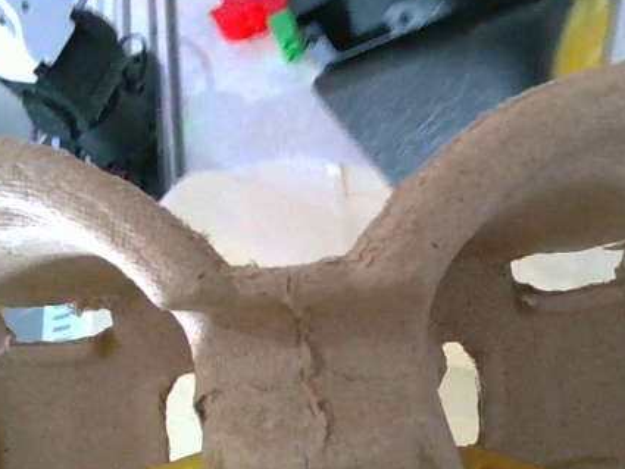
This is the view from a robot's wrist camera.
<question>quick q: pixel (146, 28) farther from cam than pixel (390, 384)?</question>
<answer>yes</answer>
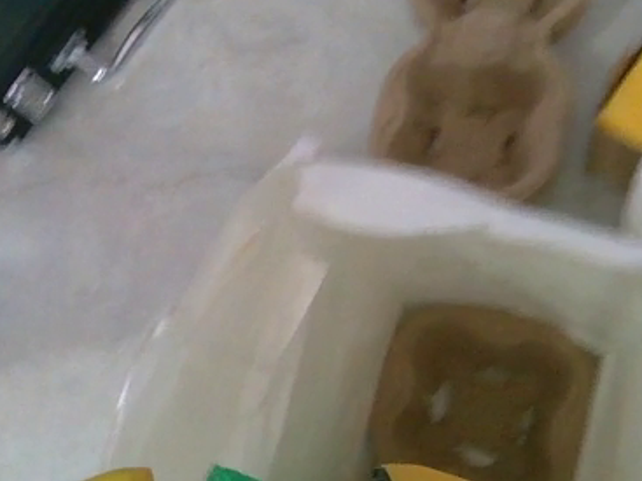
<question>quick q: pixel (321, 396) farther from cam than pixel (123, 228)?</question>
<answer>no</answer>
